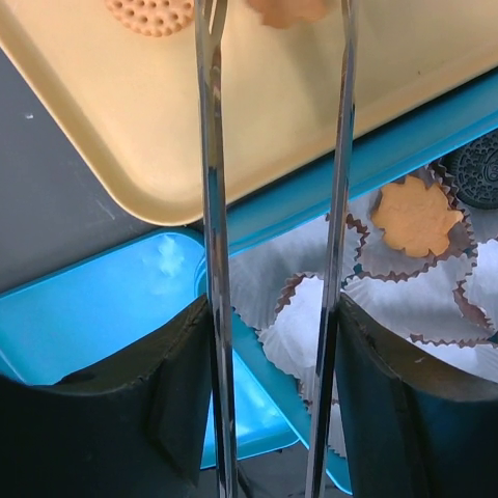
Prompt: If the orange cookie at pixel column 151, row 18 were moved to the opposite side of the gripper, would it then be to the right of the gripper from the camera's view?
Response: yes

Prompt: The orange cookie at pixel column 151, row 18 would end up on which side, right or left, if the picture were turned through 180°?
Response: right

